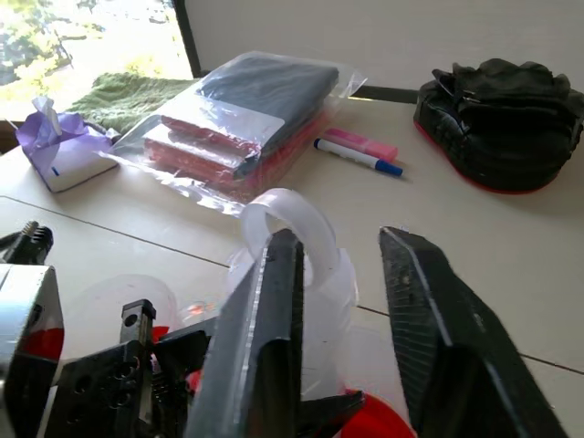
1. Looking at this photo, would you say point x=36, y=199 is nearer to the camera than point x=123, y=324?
No.
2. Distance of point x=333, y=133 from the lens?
0.470 m.
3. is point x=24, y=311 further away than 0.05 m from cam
Yes.
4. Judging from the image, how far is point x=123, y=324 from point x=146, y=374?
0.030 m.
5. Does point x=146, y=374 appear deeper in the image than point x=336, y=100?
No.
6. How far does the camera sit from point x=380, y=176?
0.418 m.
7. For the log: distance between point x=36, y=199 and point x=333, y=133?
0.390 m.
